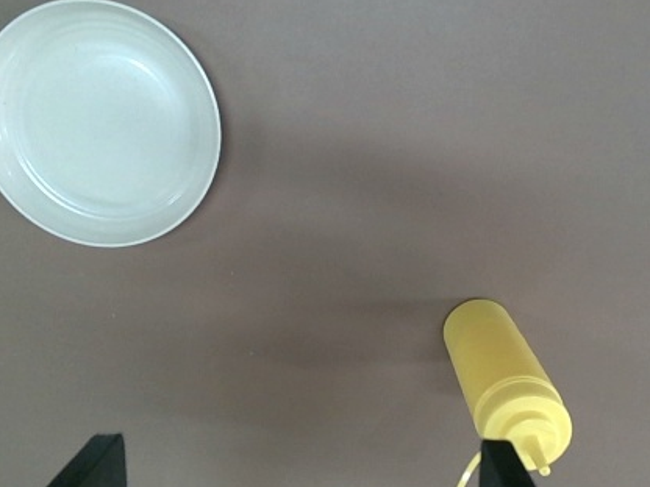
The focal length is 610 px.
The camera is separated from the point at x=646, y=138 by 50.7 centimetres.
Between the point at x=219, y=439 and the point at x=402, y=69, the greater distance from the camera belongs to the point at x=219, y=439.
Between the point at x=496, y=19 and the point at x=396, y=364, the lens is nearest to the point at x=496, y=19.
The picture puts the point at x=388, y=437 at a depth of 60.4 centimetres.
